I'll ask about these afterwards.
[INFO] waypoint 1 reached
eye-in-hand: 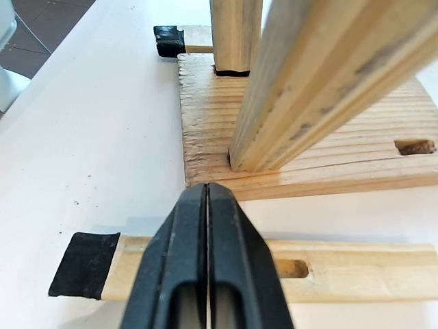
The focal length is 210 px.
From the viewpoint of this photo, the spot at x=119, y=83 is 20 centimetres away.
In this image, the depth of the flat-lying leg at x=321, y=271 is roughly 11 centimetres.
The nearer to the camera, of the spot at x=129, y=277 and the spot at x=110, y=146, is the spot at x=129, y=277.
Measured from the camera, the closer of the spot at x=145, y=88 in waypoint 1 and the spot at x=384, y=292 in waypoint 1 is the spot at x=384, y=292 in waypoint 1.
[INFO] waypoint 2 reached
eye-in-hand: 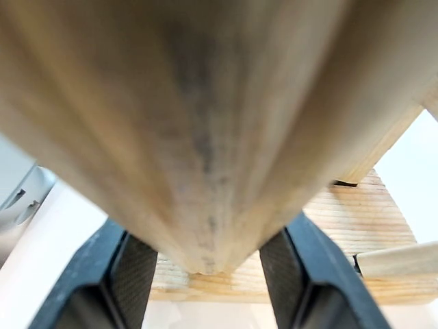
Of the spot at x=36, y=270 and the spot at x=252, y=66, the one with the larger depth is the spot at x=36, y=270.
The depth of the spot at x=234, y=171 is 5 centimetres.
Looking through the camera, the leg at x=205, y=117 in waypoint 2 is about 4 centimetres away.
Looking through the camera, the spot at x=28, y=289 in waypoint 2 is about 16 centimetres away.
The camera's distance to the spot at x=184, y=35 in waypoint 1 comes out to 20 centimetres.
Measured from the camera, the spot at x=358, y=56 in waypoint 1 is 5 centimetres away.
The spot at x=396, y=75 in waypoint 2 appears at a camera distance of 4 centimetres.
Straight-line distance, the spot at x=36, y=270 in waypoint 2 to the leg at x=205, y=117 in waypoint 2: 22 centimetres.
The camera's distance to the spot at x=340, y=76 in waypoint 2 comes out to 4 centimetres.
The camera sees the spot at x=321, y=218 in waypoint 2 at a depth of 19 centimetres.
